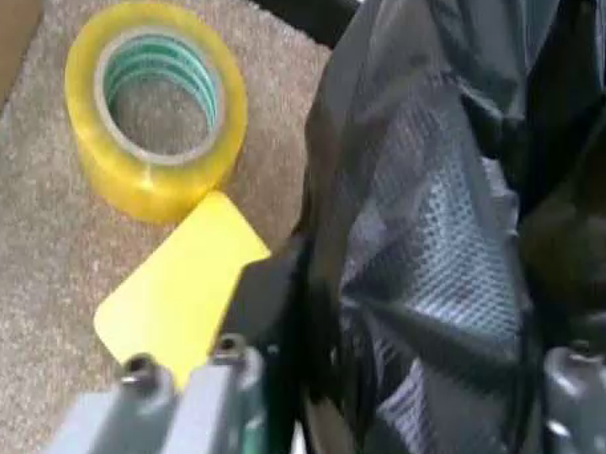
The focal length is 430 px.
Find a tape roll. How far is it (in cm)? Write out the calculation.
Pixel: (140, 39)
Endpoints: (73, 131), (244, 87)
Span in pixels = √((244 − 73)² + (131 − 87)²) = 177 px
Physical span ≈ 11.9 cm
Distance = focal length × physical span / span in pixels = 430 × 11.9 / 177 = 28.9 cm
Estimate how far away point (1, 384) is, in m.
0.26
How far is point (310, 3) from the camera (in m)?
0.40
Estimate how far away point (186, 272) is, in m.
0.30
